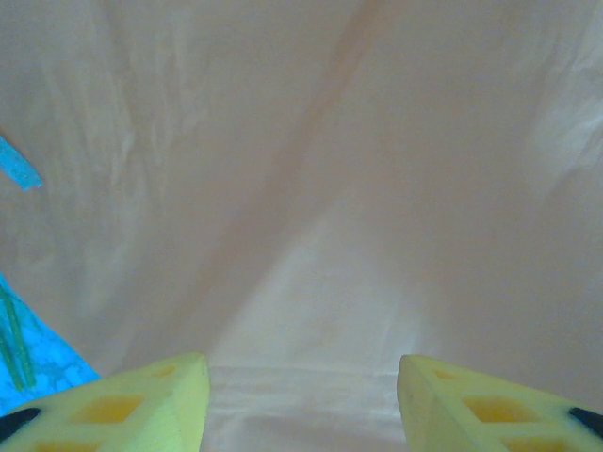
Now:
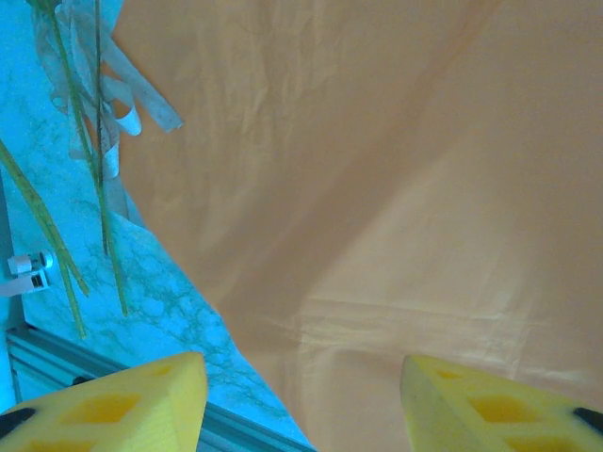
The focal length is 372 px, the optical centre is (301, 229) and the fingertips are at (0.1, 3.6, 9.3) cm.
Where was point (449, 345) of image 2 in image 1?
[357, 403]
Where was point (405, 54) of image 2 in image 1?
[279, 98]
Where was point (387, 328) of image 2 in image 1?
[292, 390]
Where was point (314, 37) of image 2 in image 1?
[178, 76]
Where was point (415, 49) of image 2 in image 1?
[289, 93]
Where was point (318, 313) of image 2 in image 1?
[218, 380]
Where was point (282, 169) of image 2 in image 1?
[161, 223]
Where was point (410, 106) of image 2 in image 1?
[290, 154]
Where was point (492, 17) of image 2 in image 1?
[363, 62]
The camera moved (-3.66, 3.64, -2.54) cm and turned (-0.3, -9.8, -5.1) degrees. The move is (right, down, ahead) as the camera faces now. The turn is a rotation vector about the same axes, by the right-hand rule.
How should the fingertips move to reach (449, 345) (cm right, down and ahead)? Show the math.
Same point in image 1: (357, 403)
Lens distortion: small
Corrected for the turn = (357, 403) rotated by (0.3, 9.8, 5.1) degrees = (408, 415)
Parallax in y = 415 - 345 = 70 px
Pixels from centre = 415 - 229 = 186 px
Depth = (focal length * move down - pixels from centre * move ahead) / parallax = (372 * 3.64 - 186 * (-2.54)) / 70 = (1354.08 - (-472.44)) / 70 = 1826.52 / 70 = 26.1 cm
Right of the camera ≈ 10.5 cm
Down from the camera ≈ 8.2 cm
From the fingertips = (right, down, depth) - fingertips = (10.5, 8.2, 26.1) - (0.1, 3.6, 9.3) = (10.4, 4.6, 16.8) cm
Between the fingers? no
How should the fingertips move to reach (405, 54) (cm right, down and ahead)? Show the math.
Same point in image 1: (279, 98)
Lens distortion: small
Corrected for the turn = (279, 98) rotated by (0.3, 9.8, 5.1) degrees = (355, 96)
Parallax in x = 355 - 405 = -50 px
Pixels from centre = 355 - 301 = 54 px
Depth = (focal length * move right - pixels from centre * move ahead) / parallax = (372 * (-3.66) - 54 * (-2.54)) / (-50) = (-1361.52 - (-137.16)) / (-50) = -1224.36 / (-50) = 24.5 cm
Right of the camera = (x - centre x) * depth / focal length = (405 - 301) * 24.5 / 372 = 6.8 cm
Down from the camera = (y - centre y) * depth / focal length = (54 - 229) * 24.5 / 372 = -11.5 cm
From the fingertips = (right, down, depth) - fingertips = (6.8, -11.5, 24.5) - (0.1, 3.6, 9.3) = (6.7, -15.1, 15.2) cm
Between the fingers? no
